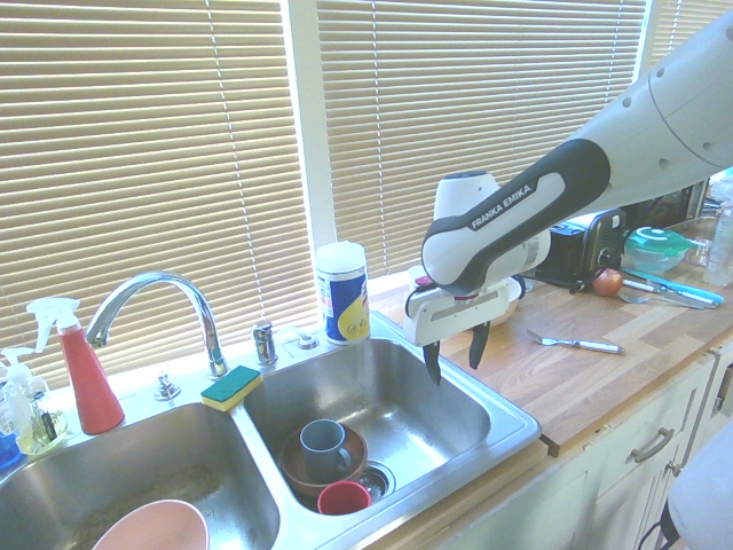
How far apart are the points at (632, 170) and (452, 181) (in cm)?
26.2
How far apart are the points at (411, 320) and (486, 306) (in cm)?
14.4
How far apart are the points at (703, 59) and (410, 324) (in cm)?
46.3
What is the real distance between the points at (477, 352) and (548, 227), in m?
0.379
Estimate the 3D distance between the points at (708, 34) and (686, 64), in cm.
2.4
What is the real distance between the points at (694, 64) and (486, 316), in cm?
47.1
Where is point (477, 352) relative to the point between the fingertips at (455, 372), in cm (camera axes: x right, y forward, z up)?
3.8, -0.3, 3.7
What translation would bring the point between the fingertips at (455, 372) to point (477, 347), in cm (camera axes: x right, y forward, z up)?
3.7, -0.6, 4.5
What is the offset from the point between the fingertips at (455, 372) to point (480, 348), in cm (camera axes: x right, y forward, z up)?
4.3, -0.4, 4.3
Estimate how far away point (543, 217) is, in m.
0.443
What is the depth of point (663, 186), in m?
0.403
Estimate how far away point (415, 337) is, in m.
0.690
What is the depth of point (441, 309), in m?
0.702
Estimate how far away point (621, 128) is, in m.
0.397
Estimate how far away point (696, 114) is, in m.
0.353
